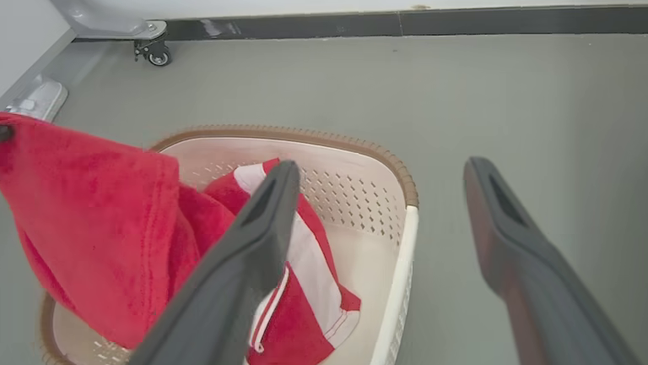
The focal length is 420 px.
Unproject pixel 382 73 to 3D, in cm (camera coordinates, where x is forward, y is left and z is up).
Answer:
(62.5, -9.0, 16.6)

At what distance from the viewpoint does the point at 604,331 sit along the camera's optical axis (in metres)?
0.061

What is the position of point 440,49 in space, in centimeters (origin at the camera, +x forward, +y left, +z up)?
(62.0, -17.9, 20.5)

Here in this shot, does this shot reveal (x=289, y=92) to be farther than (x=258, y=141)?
Yes

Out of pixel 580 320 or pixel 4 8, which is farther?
pixel 4 8

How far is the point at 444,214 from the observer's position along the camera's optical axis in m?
0.473

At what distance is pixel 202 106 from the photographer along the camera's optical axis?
69.1 cm

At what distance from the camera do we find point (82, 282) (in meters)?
0.296

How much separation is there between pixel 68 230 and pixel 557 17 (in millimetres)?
617

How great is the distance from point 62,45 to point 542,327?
92.0cm

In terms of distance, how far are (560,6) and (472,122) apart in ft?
0.690

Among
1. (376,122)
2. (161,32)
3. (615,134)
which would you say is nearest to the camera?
(615,134)

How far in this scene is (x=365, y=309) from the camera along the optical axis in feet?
1.407

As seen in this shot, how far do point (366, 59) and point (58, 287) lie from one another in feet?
1.656

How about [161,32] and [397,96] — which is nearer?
[397,96]

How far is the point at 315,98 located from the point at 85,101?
0.450 m

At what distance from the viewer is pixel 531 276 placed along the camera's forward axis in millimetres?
72

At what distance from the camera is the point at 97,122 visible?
2.439 feet

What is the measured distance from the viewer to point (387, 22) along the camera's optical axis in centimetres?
64.2

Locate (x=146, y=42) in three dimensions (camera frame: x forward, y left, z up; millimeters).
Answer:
(744, 311, 247)

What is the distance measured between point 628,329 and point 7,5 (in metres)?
0.951

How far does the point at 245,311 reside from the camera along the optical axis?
0.078 meters

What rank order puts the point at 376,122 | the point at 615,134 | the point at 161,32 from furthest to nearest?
1. the point at 161,32
2. the point at 376,122
3. the point at 615,134
